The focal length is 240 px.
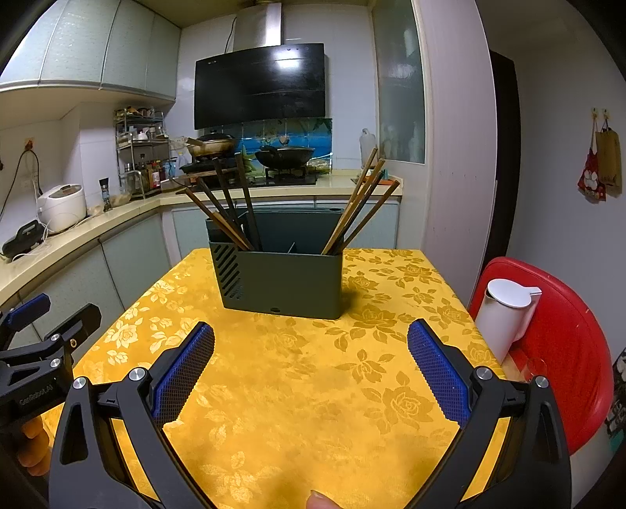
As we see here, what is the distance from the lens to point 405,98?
0.820m

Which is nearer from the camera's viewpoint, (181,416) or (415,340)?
(415,340)

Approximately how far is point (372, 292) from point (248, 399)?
300mm

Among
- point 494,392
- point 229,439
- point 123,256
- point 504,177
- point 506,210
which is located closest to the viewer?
point 494,392

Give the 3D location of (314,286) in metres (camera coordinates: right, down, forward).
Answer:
(0.006, 0.044, 0.356)

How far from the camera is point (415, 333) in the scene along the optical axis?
0.096 meters

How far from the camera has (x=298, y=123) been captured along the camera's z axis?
138.2 cm

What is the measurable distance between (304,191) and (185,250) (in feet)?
2.294

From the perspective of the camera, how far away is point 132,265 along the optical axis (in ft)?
2.809

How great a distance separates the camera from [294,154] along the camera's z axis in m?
1.122

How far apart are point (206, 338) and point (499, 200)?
215.6 cm

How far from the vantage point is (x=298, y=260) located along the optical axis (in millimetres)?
341

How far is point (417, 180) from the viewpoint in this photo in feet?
2.683

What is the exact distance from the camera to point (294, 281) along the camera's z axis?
0.358 m

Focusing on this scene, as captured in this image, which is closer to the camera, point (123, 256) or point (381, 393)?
point (381, 393)

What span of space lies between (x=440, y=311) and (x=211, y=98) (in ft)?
5.266

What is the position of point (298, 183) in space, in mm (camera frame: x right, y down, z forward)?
(-60, -358, 1136)

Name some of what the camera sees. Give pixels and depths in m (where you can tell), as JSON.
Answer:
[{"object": "red chair", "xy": [563, 360]}, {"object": "white jug", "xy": [505, 313], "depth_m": 0.409}, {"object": "yellow floral tablecloth", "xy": [297, 392], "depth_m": 0.252}, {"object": "dark green utensil holder", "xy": [282, 280], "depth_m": 0.361}]
